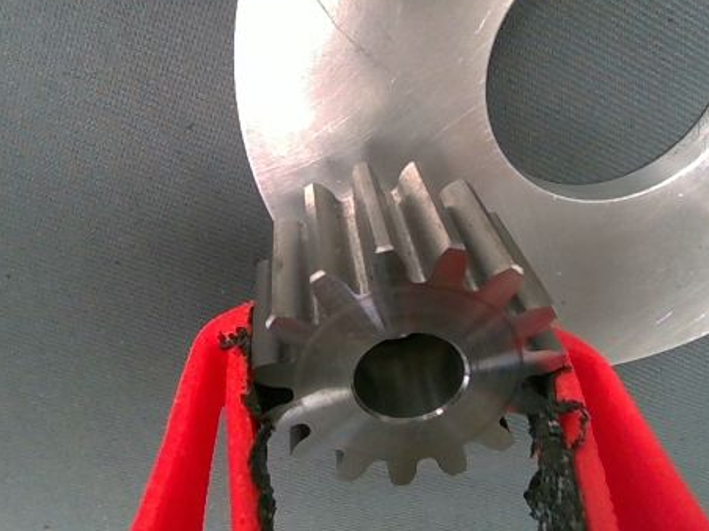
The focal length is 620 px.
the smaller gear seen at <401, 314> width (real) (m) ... 0.038
